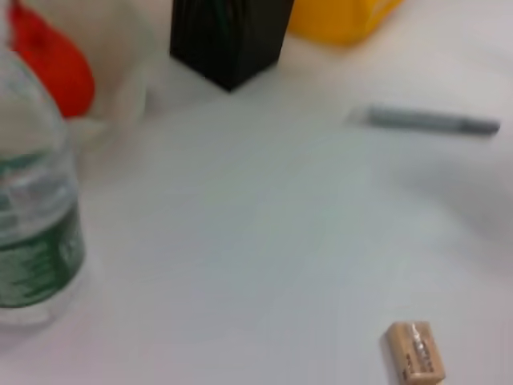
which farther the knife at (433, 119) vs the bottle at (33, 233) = knife
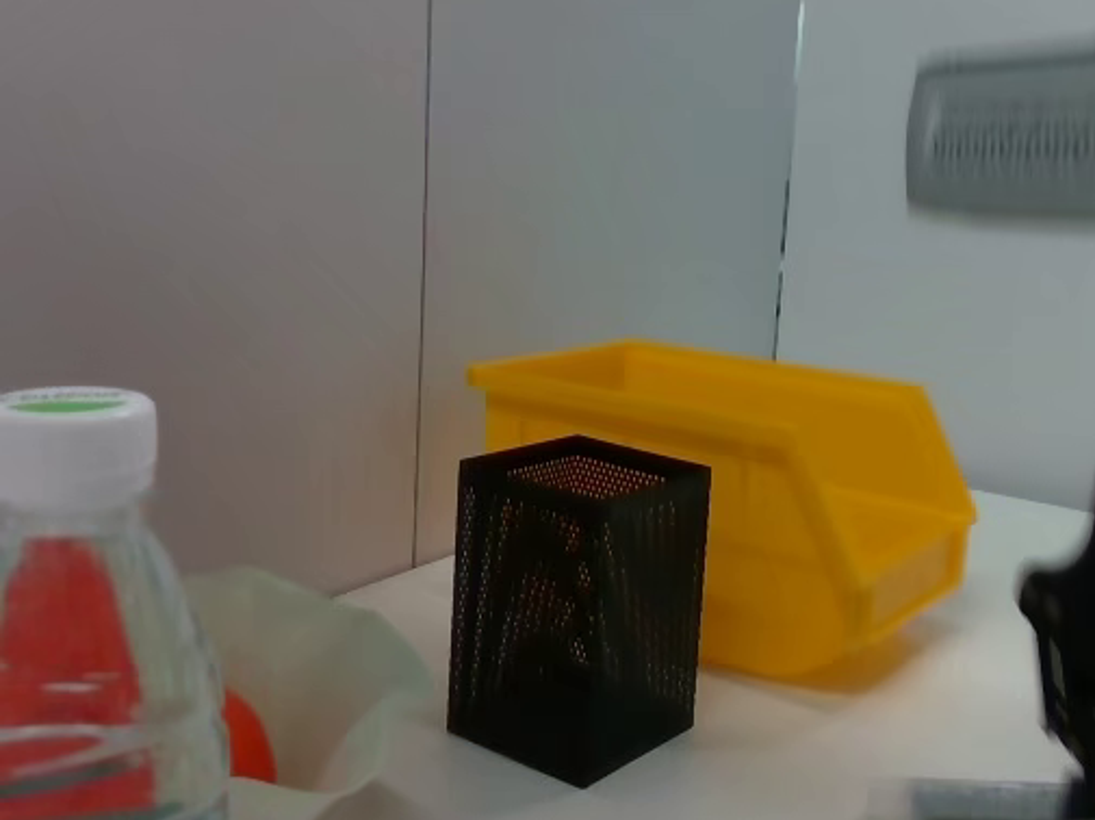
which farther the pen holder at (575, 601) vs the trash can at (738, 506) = trash can
